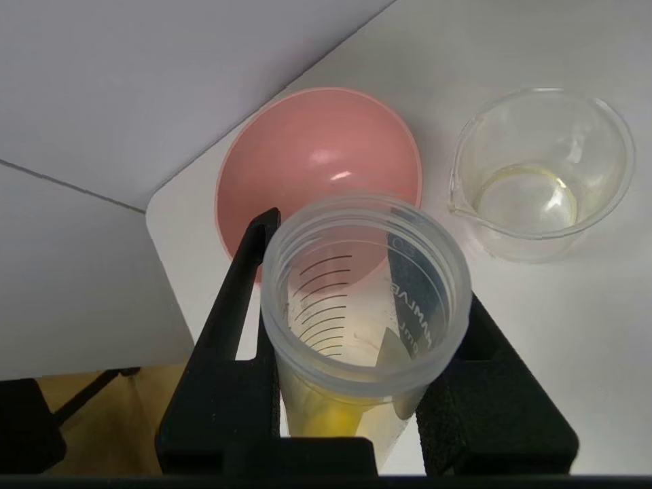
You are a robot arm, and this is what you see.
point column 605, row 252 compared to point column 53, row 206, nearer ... point column 605, row 252
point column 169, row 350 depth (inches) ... 35.9
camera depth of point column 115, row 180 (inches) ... 15.4
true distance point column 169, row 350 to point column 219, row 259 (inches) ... 23.6
